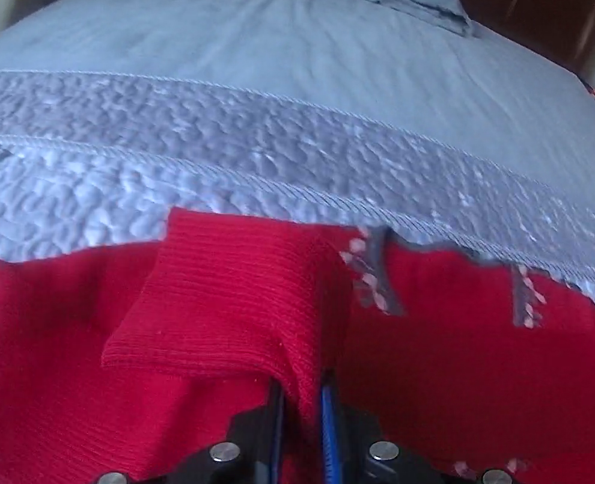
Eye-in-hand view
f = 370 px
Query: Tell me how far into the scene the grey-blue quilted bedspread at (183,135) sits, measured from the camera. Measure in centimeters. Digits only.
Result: 33.5
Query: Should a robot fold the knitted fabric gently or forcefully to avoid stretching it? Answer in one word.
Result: Gently
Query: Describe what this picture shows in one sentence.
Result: A black gripper is pinching a fold of a red ribbed garment with grey trim, which lies on a bed with a blue-grey quilted cover.
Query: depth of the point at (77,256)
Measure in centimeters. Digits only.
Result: 20.0
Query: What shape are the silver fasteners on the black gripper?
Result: They are round.
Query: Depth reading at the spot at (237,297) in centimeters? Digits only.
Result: 11.6
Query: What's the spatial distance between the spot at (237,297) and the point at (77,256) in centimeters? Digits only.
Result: 14.5
